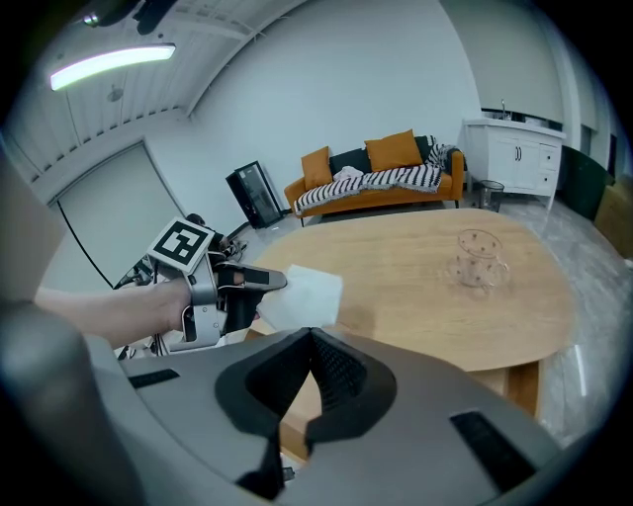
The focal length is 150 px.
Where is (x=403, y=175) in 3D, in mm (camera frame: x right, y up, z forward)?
(758, 676, 1049)

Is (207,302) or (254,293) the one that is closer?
(207,302)

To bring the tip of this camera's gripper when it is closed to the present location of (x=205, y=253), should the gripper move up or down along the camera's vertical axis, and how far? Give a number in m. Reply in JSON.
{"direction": "up", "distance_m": 0.056}

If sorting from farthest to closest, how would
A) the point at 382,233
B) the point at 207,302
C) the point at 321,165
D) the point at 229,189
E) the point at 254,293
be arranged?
the point at 229,189, the point at 321,165, the point at 382,233, the point at 254,293, the point at 207,302

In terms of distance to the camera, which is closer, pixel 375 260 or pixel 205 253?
pixel 205 253

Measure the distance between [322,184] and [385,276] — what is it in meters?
1.59

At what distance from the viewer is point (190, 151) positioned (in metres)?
1.94

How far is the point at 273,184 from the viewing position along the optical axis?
7.412ft

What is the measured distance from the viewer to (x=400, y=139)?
3.701 feet

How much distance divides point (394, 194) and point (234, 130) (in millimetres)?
2508

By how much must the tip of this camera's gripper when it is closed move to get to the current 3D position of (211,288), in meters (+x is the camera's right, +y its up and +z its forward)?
(-0.103, 0.018, 0.037)

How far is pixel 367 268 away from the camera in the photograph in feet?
1.18

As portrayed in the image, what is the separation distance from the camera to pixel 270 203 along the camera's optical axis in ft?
7.88

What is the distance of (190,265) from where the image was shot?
0.14 m

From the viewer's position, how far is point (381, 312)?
0.849ft

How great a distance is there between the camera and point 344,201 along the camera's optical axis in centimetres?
134.3

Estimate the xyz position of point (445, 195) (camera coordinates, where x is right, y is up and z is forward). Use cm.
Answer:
(105.8, 48.5, 90.7)

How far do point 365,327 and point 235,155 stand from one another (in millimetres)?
2970

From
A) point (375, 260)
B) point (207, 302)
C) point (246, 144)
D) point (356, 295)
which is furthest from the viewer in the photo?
point (246, 144)

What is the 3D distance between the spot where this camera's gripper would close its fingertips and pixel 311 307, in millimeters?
111

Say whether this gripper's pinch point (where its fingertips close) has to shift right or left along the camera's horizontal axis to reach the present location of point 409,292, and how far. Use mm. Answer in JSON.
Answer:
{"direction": "right", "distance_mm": 203}

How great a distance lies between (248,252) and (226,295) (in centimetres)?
196.9

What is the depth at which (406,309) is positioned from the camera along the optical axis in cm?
24.1

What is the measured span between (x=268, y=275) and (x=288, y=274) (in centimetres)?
4.5

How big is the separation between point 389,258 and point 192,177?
3.26m

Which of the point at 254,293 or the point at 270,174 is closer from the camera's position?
the point at 254,293

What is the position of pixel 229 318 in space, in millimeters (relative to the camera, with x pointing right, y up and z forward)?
(-120, -91, 193)
